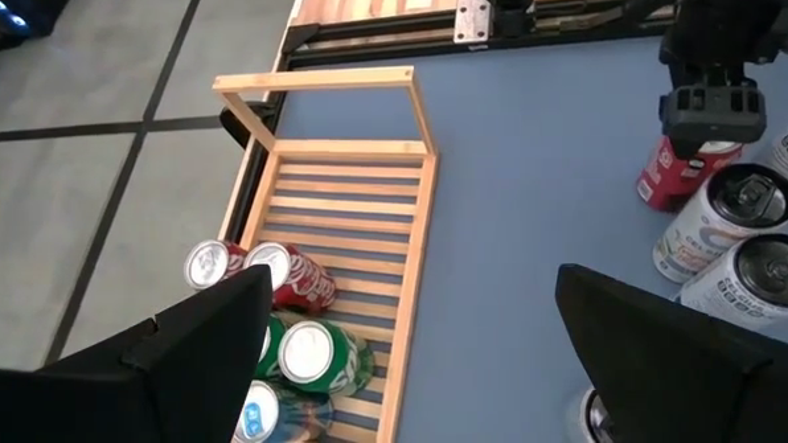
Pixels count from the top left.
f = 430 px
Prompt: Which way does the silver can located at (737,209) slide in the picture if it's pulled toward the green can located at (325,357), right or left?
Response: left

Prompt: Which is nearer to bumping into the top border of the picture: the green can located at (325,357) or the red can located at (302,283)?
Response: the red can

Prompt: If this photo were mirrored by mistake, on which side of the green can located at (325,357) would the silver can located at (737,209) appear, left or right?
Response: left

